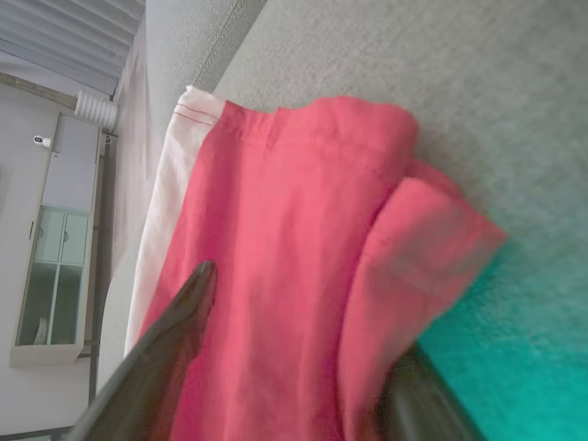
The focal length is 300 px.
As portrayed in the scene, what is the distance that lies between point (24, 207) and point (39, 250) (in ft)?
2.193

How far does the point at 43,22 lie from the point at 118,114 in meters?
1.110

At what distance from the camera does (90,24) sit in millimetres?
2962

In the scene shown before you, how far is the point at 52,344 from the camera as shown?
1622 mm

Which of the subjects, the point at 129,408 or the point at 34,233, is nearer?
the point at 129,408

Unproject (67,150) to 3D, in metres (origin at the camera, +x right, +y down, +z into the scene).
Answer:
(-1.818, -0.564, 2.325)

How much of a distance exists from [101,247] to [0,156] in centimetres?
110.4

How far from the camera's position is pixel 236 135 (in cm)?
15.3

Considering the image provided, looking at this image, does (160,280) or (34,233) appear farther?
(34,233)

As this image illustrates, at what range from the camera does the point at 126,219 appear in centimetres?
197.5

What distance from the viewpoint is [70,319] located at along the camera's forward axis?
5.771ft

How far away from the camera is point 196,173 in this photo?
14.5 centimetres

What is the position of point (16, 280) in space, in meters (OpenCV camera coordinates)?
(-1.915, 0.410, 1.889)

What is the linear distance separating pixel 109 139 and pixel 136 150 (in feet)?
3.963

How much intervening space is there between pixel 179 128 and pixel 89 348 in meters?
2.331

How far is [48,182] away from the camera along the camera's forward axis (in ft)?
6.833

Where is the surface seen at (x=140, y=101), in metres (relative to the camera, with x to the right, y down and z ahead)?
(-1.167, -0.903, 2.278)

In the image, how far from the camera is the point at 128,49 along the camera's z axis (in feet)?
10.653

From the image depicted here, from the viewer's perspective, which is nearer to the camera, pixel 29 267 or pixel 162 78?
pixel 162 78

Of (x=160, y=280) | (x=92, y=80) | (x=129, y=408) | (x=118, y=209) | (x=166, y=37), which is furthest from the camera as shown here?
(x=92, y=80)

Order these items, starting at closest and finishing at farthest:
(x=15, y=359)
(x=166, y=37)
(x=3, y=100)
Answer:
(x=166, y=37)
(x=15, y=359)
(x=3, y=100)

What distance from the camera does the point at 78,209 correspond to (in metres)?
2.121

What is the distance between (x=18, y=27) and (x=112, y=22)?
2.925ft
